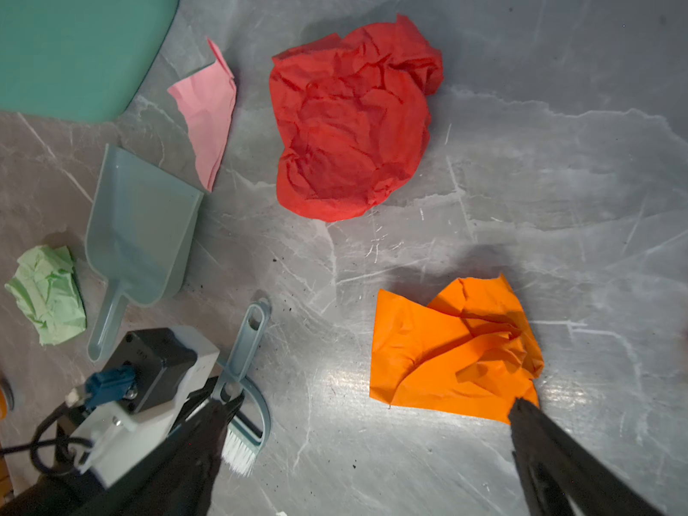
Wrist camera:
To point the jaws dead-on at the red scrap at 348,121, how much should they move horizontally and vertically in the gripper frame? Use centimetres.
Left 0.9 cm / up 7.3 cm
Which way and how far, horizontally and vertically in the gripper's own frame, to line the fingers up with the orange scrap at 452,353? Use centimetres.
Right 5.3 cm / down 4.3 cm
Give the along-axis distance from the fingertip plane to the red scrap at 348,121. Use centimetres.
12.8 cm
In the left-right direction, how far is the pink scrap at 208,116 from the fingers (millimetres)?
Left 129 mm
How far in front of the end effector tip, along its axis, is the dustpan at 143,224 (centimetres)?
21.0 cm
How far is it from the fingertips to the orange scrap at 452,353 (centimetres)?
9.5 cm
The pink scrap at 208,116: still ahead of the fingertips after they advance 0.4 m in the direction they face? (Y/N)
N
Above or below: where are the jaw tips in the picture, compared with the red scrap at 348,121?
Below
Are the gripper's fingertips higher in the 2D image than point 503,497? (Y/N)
Y
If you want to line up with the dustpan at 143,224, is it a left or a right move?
Left
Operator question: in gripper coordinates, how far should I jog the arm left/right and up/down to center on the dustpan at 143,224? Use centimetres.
Left 22.0 cm / down 2.2 cm
